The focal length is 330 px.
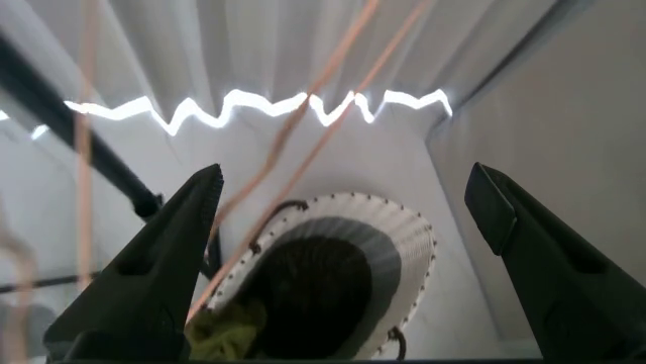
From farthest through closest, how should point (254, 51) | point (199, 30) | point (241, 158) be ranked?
1. point (241, 158)
2. point (254, 51)
3. point (199, 30)

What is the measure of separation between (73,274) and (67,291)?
0.049 meters

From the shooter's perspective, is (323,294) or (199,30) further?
(323,294)

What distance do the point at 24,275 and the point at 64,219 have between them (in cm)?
18.0

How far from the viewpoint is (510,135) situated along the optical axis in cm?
101.5

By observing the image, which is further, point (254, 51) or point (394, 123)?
point (394, 123)

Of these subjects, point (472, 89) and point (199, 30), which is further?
point (472, 89)

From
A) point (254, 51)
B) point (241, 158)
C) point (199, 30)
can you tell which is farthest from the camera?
point (241, 158)

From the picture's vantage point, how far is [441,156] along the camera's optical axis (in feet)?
4.267

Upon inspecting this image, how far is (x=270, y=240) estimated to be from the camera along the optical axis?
64.0cm

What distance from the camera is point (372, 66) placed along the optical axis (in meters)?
1.149

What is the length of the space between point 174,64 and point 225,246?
0.594 metres

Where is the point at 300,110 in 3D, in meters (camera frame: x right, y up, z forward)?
(-0.080, 0.289, 1.311)

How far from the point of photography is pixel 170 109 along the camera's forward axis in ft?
3.772

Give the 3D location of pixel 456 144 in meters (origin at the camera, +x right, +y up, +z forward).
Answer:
(0.515, 0.146, 1.225)

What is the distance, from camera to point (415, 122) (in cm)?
139.6

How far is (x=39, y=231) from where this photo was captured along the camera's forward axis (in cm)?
99.1

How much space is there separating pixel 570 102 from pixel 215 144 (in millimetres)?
1101

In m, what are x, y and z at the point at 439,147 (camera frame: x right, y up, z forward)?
(0.481, 0.144, 1.310)

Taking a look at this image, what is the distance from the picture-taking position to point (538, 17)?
1.011m

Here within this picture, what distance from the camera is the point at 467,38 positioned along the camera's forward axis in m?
1.083

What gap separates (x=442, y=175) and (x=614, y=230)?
0.584 meters

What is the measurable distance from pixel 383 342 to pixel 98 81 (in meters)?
1.114
